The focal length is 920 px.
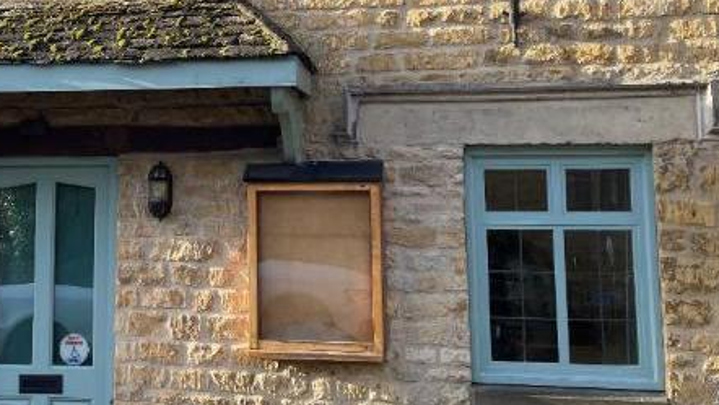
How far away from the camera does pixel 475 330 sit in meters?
6.20

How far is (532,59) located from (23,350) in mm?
3955

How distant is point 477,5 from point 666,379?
2.57m

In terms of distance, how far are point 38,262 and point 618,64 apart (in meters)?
4.07

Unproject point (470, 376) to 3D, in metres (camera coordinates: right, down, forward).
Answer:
(0.67, 1.08, 6.10)

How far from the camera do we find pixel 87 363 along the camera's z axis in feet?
20.6

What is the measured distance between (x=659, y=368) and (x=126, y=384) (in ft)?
11.0

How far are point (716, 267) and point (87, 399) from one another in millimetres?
4106

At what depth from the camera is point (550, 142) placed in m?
6.08

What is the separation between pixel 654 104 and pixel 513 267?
1.34 meters

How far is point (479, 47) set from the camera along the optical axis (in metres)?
6.15

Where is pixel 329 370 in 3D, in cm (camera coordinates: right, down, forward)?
(-21, 107, 609)

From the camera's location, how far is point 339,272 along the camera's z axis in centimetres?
609

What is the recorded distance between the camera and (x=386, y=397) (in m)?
6.09

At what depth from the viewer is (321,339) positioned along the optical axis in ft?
19.9

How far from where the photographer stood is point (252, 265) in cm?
601

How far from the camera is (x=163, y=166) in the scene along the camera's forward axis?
6.09 metres

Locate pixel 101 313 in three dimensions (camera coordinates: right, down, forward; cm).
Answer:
(-177, 77, 627)
